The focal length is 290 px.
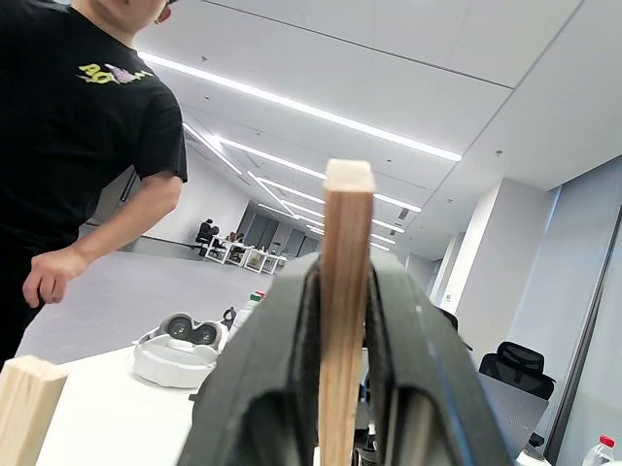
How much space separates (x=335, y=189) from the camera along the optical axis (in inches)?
2.82

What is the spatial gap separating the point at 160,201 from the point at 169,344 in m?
0.43

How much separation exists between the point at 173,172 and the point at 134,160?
0.13 meters

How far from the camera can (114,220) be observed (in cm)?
85.2

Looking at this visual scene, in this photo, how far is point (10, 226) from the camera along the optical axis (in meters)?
0.78

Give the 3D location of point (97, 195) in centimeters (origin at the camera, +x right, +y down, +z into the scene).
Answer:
(-69.1, -16.0, 90.0)

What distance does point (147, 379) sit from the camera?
0.65 metres

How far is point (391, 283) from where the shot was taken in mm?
73

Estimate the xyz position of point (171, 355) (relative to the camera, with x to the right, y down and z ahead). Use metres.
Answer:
(-0.361, 0.257, 0.699)

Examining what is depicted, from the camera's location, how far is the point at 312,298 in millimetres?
75

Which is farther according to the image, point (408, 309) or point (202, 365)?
point (202, 365)

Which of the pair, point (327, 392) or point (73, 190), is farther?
point (73, 190)

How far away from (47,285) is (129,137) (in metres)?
0.46

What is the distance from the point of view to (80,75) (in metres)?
0.78

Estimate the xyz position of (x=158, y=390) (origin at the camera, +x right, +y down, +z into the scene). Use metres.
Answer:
(-0.357, 0.310, 0.638)

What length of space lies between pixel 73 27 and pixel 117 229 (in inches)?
21.71

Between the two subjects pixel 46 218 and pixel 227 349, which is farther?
pixel 46 218

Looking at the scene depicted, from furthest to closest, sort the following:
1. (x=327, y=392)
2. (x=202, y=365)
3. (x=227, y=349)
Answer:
(x=202, y=365)
(x=327, y=392)
(x=227, y=349)

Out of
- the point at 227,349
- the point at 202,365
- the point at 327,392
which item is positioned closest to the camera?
the point at 227,349

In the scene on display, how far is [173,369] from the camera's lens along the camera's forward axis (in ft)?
2.13

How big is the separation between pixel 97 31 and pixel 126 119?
24.3cm

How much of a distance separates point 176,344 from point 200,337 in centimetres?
11.3

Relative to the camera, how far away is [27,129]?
75.1cm
